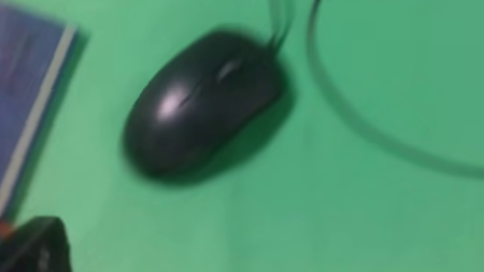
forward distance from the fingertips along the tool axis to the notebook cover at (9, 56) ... 30.0 centimeters.
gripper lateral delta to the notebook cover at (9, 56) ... 18.8 centimeters to the left.
